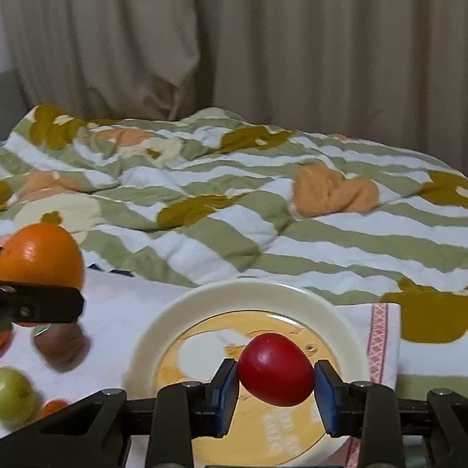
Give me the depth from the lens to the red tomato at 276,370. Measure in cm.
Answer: 13.2
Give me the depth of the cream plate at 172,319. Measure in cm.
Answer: 32.9
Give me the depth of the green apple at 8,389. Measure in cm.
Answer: 24.0
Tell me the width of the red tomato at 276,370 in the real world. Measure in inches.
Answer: 1.2
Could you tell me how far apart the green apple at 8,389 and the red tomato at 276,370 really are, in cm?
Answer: 26.1
